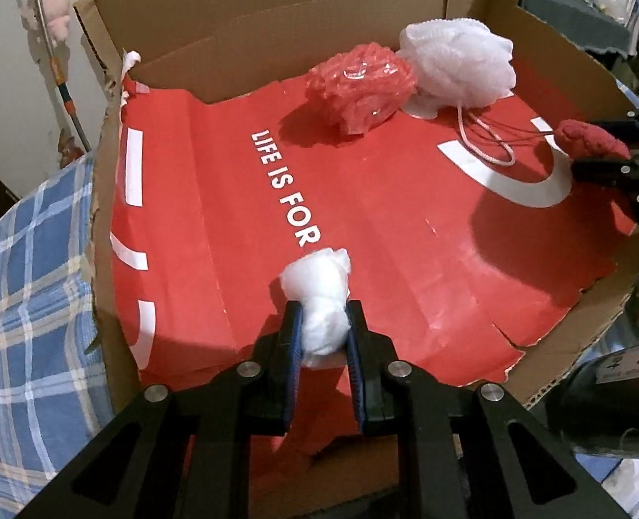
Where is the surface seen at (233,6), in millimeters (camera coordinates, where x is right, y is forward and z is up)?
(-60, 147, 170)

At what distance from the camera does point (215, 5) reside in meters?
0.141

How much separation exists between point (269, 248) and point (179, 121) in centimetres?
11.0

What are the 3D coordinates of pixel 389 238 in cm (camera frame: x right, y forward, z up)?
(3.6, 15.6, 1.1)

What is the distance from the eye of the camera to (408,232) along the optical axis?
0.157 m

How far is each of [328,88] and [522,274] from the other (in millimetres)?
149

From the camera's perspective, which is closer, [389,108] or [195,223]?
[195,223]

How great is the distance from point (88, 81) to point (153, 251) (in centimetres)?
112.8

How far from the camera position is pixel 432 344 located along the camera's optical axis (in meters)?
0.129

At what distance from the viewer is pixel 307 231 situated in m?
0.160

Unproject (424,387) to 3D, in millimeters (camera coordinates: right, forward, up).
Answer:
(25, 67, -32)

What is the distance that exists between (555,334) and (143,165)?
0.761 ft

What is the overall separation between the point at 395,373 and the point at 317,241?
9.5cm

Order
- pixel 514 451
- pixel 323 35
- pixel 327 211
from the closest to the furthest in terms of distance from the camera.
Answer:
pixel 514 451, pixel 327 211, pixel 323 35

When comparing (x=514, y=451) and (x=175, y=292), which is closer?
(x=514, y=451)

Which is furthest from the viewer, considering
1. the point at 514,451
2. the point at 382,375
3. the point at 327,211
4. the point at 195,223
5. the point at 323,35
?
the point at 323,35

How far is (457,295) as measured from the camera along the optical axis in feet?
0.455

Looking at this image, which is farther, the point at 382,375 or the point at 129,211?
the point at 129,211

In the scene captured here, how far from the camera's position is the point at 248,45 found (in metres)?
0.180

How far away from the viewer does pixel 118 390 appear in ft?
0.234

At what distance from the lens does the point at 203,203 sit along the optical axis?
15.2 cm

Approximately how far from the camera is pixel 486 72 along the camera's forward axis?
151mm
